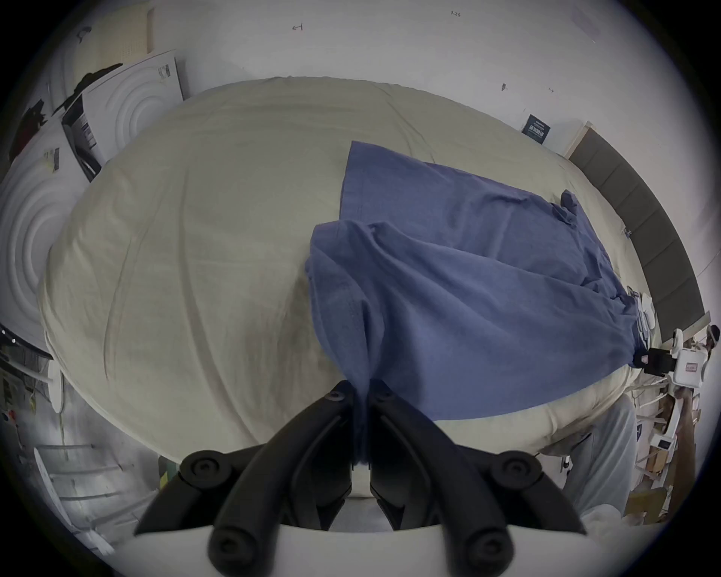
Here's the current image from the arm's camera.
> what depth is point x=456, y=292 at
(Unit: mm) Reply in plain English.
171 millimetres.
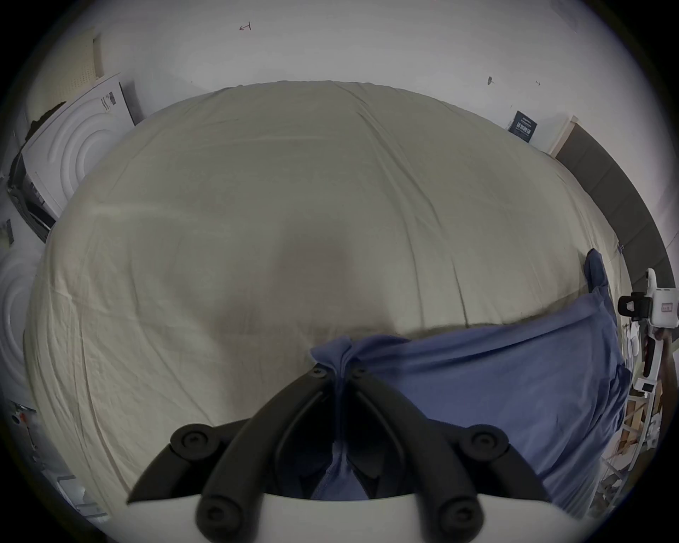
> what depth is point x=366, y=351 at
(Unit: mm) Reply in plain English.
116 millimetres.
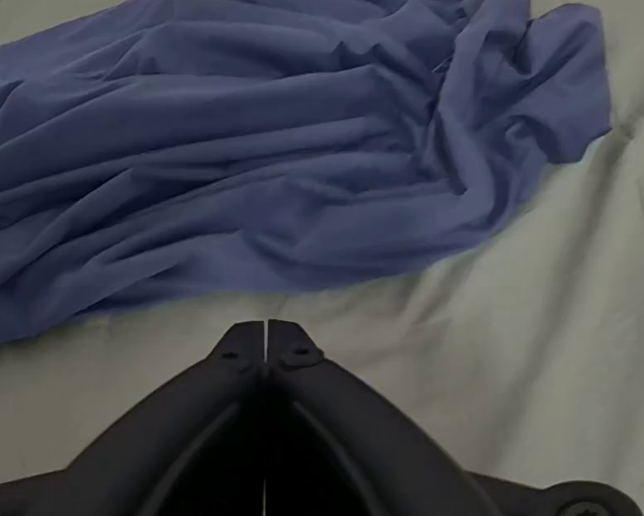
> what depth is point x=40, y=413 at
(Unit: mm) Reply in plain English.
220 millimetres.
